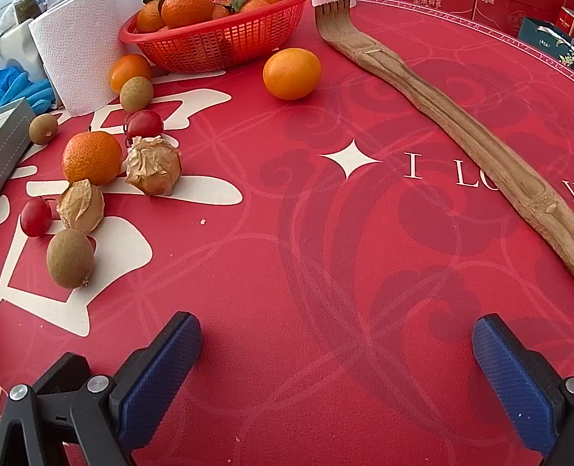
Q1. Find the distance between the point at (378, 324) and the point at (368, 275). Use cm. Round it. Number only.
A1. 2

Q2. Compute the depth of the point at (358, 432) in camera coordinates. Use cm. Round it. Number only.
A2. 9

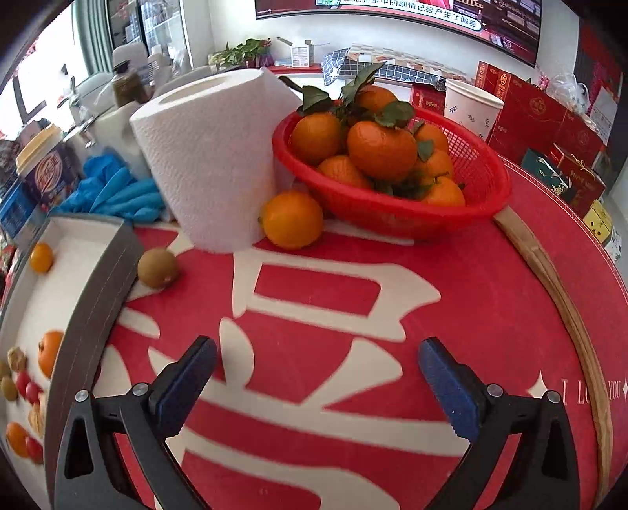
Q3. Find the distance between the point at (392, 200) and the point at (505, 309). Use cm. Round it. Number only.
A3. 11

Q4. Compute the depth of the point at (367, 436) in camera coordinates. Use cm. Round it. Number only.
A4. 9

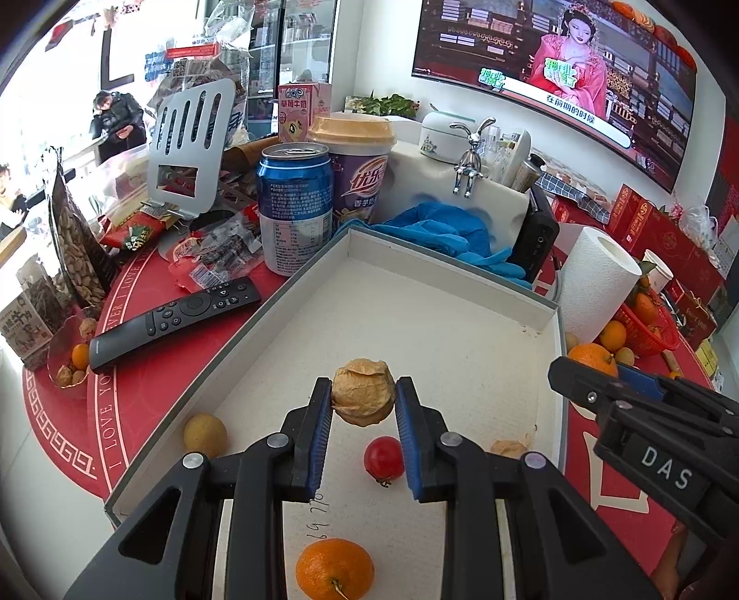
Q5. Find the distance between the point at (336, 95) and the point at (264, 163). Use cm. Round it. Number only.
A5. 187

Q6. Compute the depth of the point at (537, 123) in camera coordinates. Use cm. Round it. Number only.
A6. 117

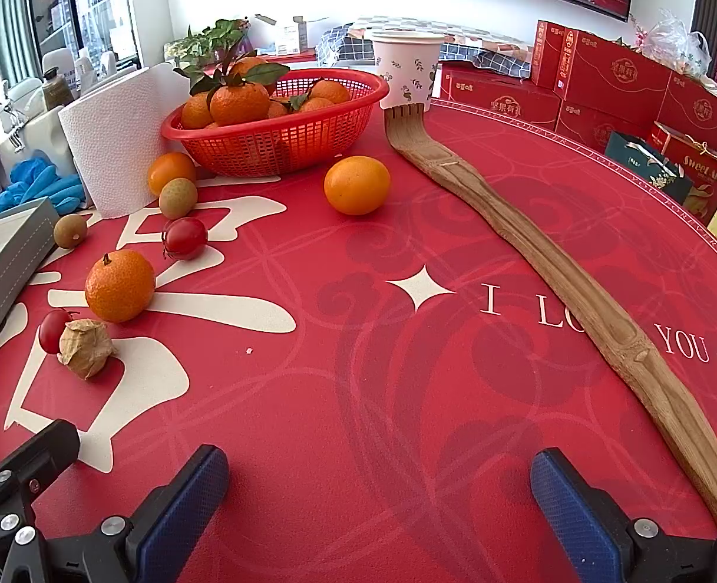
Q7. Find the distance between the point at (260, 506) and the point at (362, 187). Use cm. Round it. Number only.
A7. 15

Q8. Compute the depth of the point at (362, 187) in camera coordinates. Use cm. Round it. Number only.
A8. 18

